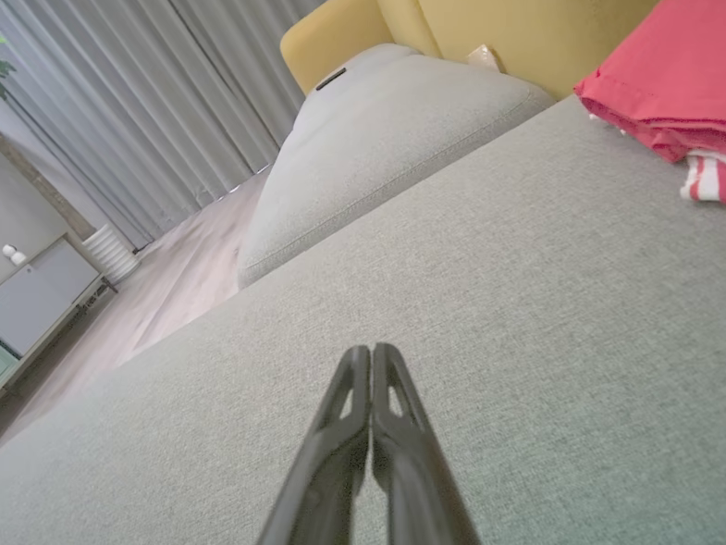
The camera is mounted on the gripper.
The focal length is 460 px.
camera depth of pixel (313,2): 344 centimeters
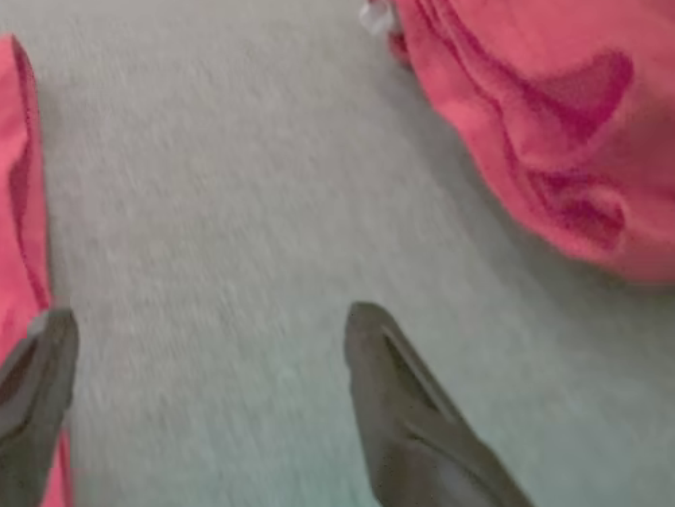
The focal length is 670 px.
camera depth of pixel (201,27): 26 centimeters
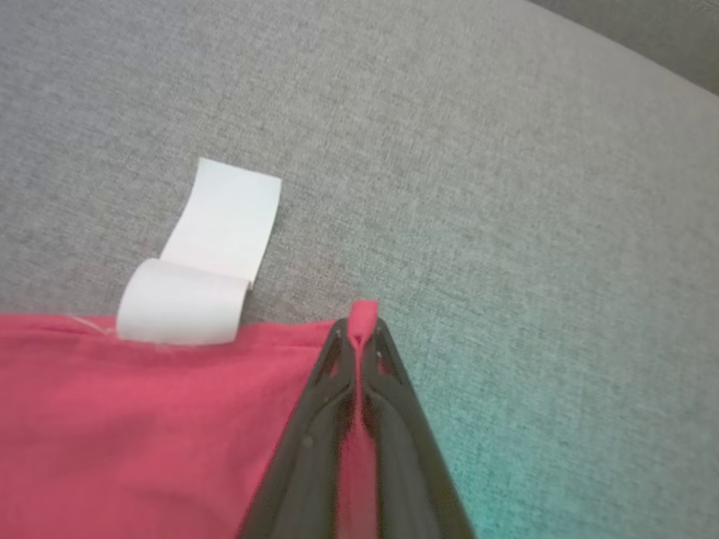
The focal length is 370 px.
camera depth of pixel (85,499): 8 centimeters
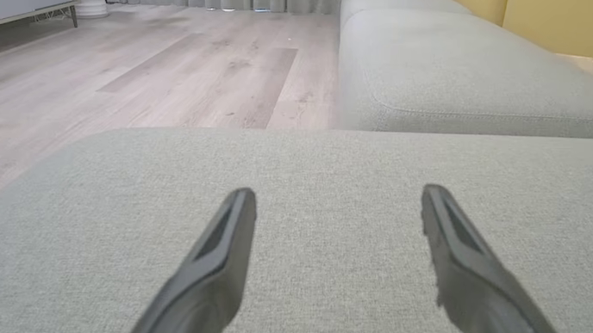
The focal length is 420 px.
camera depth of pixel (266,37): 273 centimeters
